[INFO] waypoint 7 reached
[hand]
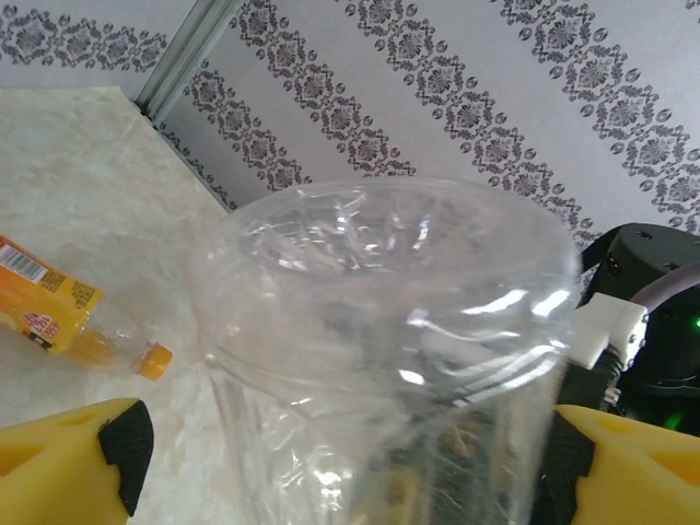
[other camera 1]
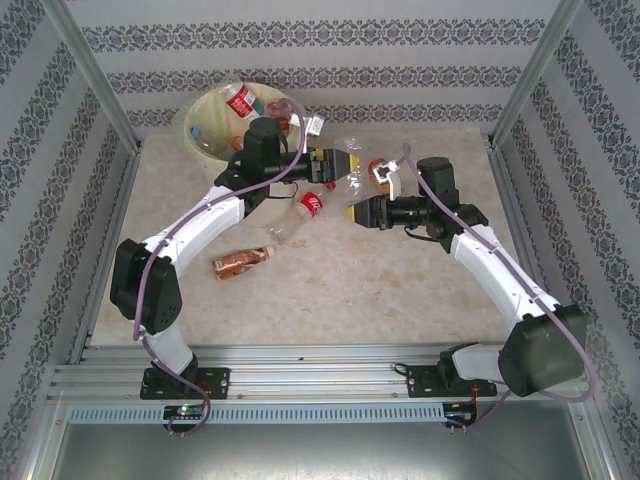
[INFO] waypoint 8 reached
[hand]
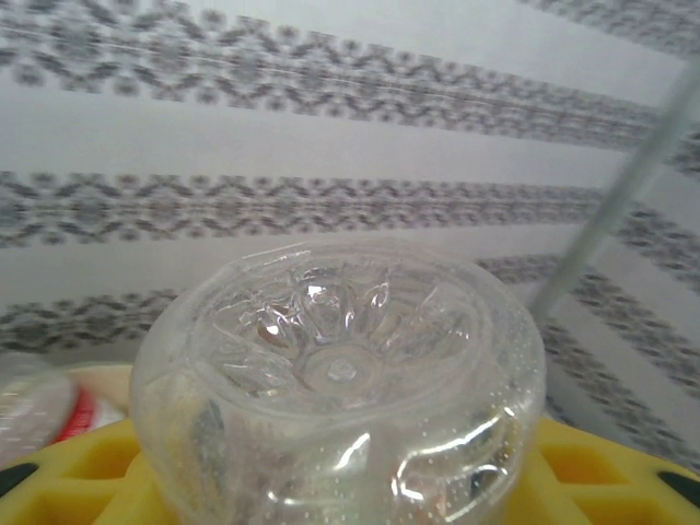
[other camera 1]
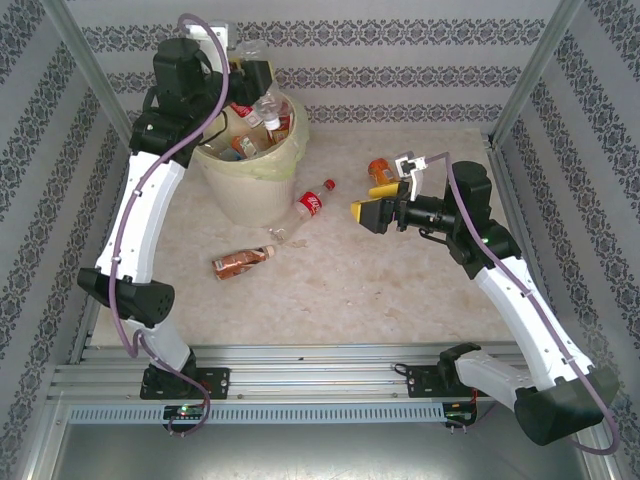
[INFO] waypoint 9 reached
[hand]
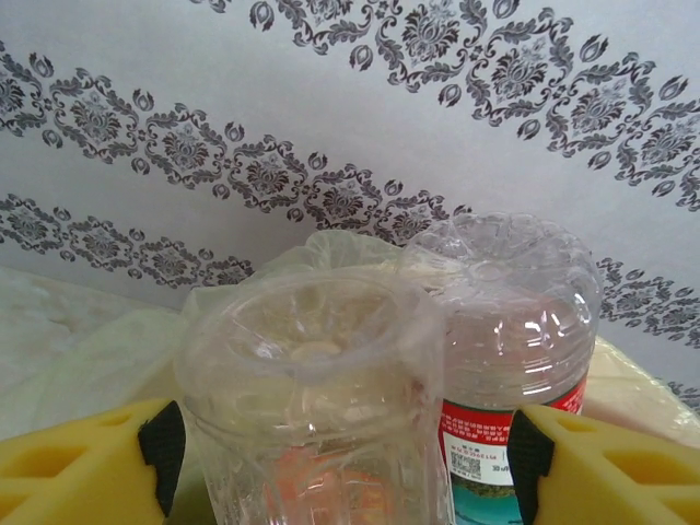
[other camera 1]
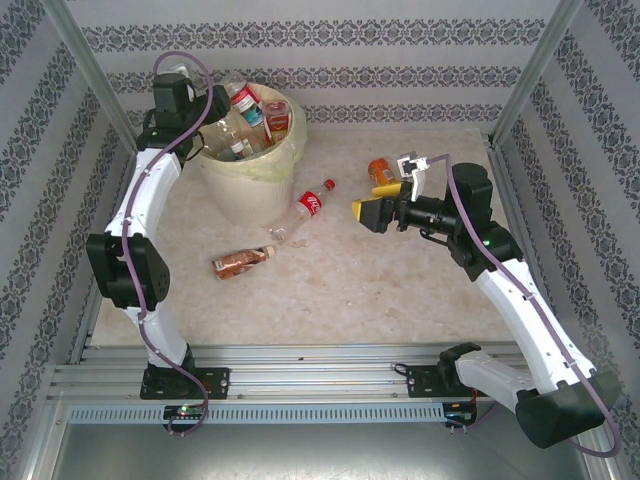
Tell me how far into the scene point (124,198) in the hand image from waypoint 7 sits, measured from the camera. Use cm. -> 51.9 cm
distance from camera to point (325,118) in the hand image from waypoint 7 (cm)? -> 62.8 cm
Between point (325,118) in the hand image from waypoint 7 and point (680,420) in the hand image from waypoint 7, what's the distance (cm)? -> 54.5 cm
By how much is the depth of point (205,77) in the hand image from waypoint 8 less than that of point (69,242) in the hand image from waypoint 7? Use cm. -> 9.4 cm
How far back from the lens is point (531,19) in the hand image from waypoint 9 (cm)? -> 23.1 cm
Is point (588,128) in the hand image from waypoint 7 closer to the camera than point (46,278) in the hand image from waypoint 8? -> no
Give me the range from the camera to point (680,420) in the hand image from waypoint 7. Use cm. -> 20.8 cm
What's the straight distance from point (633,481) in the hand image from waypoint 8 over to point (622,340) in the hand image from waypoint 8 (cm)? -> 80.9 cm
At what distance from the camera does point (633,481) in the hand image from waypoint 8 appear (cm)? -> 6.2 cm
